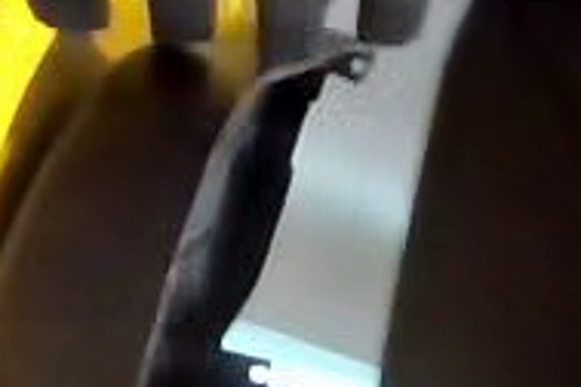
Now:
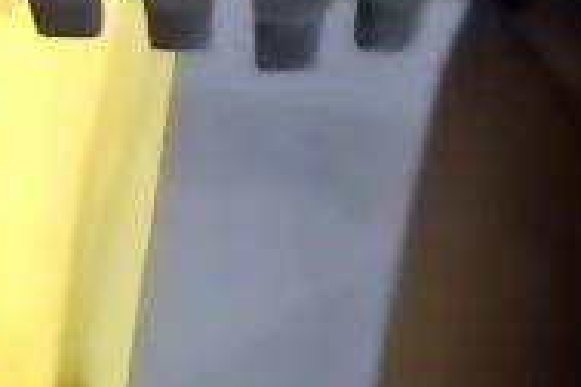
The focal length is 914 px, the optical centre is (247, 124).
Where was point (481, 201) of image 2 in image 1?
on the gripper
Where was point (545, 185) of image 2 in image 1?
on the gripper
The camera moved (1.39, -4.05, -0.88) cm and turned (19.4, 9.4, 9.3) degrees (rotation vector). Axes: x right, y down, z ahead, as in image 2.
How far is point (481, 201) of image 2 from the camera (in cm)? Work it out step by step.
Match in image 1: it moves with the camera, so can't triangulate
Estimated depth ~ 6.0 cm
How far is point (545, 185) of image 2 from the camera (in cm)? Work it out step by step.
Match in image 1: it moves with the camera, so can't triangulate
Estimated depth ~ 5.5 cm
